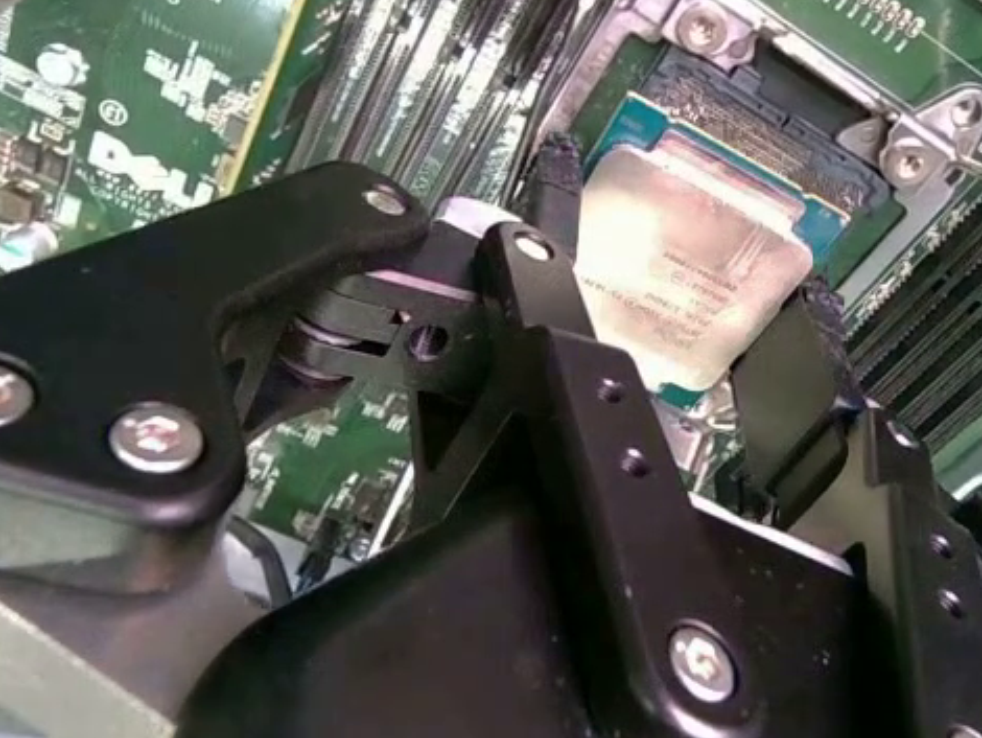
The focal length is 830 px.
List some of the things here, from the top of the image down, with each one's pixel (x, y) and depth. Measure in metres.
- silver cylindrical capacitor: [61, 65]; 0.155 m
- metal CPU socket: [686, 256]; 0.146 m

